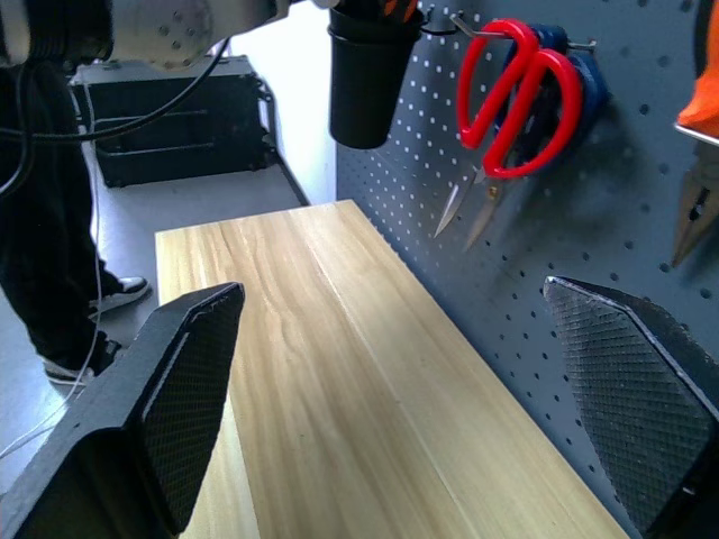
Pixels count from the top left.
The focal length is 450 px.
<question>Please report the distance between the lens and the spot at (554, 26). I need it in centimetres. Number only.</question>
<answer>26.9</answer>
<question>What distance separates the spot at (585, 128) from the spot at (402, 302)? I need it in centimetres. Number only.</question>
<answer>28.8</answer>
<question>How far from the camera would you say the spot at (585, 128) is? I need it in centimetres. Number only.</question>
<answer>26.1</answer>
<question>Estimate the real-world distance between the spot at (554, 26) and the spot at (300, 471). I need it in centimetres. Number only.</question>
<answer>36.0</answer>
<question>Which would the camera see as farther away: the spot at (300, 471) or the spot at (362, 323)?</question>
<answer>spot at (362, 323)</answer>
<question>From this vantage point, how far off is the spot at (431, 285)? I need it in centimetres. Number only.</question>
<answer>53.5</answer>
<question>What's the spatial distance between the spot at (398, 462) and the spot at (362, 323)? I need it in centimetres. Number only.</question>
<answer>16.2</answer>
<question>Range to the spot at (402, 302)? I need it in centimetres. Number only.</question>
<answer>50.8</answer>
